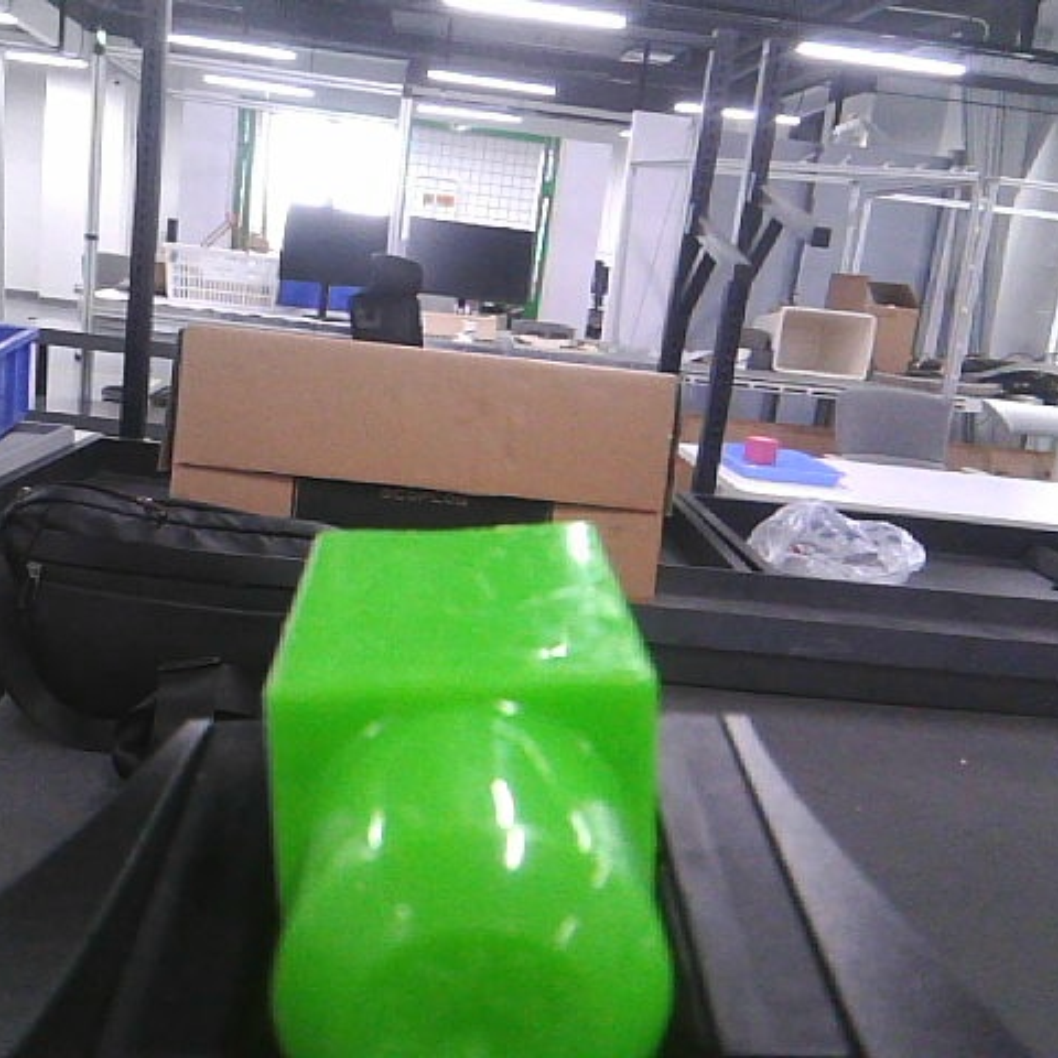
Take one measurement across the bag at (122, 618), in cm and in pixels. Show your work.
Real size: about 19.0 cm
Opposite edges: (100, 748), (143, 496)
Size in pixels = sqrt((143 - 100)^2 + (748 - 496)^2) = 256 px
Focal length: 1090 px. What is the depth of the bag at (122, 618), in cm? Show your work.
Distance = focal length * real size / size in pixels = 1090 * 19.0 / 256 = 80.9 cm
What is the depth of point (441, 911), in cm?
7.4
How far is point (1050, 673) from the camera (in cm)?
101.4
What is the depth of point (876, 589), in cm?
125.9
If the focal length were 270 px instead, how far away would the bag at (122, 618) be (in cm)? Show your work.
Distance = focal length * real size / size in pixels = 270 * 19.0 / 256 = 20.0 cm
